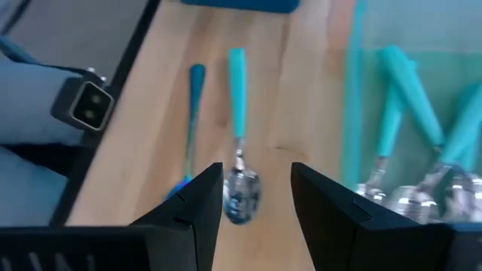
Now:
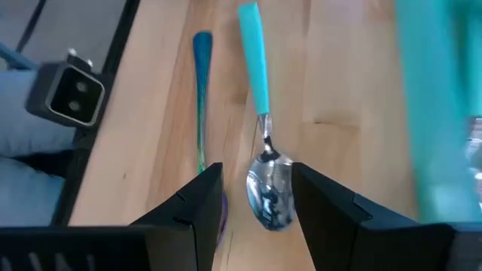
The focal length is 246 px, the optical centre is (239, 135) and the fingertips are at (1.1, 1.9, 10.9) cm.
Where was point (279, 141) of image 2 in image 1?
[248, 159]
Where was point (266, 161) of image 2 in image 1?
[236, 173]
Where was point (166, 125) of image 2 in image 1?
[161, 136]
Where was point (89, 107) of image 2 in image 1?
[100, 115]
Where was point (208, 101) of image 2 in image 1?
[198, 119]
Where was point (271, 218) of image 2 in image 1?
[236, 215]
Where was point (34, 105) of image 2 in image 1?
[58, 111]
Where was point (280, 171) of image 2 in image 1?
[246, 181]
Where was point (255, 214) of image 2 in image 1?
[225, 211]
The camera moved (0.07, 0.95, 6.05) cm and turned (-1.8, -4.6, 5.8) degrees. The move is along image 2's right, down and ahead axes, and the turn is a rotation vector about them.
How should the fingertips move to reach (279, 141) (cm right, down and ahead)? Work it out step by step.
Same point in image 1: (248, 159)
Lens distortion: small
With the camera's turn undone = (248, 159) rotated by (1.8, 4.6, -5.8) degrees = (270, 149)
Parallax in x = 270 − 279 = -9 px, too small to triangulate
Estimated depth ≈ 18.9 cm
Right of the camera = (x − centre x) × depth / focal length = (279 − 239) × 18.9 / 246 = 3.1 cm
Down from the camera = (y − centre y) × depth / focal length = (141 − 135) × 18.9 / 246 = 0.5 cm
From the fingertips = (right, down, depth) − fingertips = (3.1, 0.5, 18.9) − (1.1, 1.9, 10.9) = (2.0, -1.4, 8.0) cm
Between the fingers? no
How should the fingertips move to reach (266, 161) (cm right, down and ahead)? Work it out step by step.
Same point in image 1: (236, 173)
Lens distortion: small
With the camera's turn undone = (236, 173) rotated by (1.8, 4.6, -5.8) degrees = (259, 164)
Parallax in x = 259 − 266 = -7 px, too small to triangulate
Estimated depth ≈ 17.6 cm
Right of the camera = (x − centre x) × depth / focal length = (266 − 239) × 17.6 / 246 = 1.9 cm
Down from the camera = (y − centre y) × depth / focal length = (161 − 135) × 17.6 / 246 = 1.9 cm
From the fingertips = (right, down, depth) − fingertips = (1.9, 1.9, 17.6) − (1.1, 1.9, 10.9) = (0.8, 0.0, 6.7) cm
Between the fingers? no
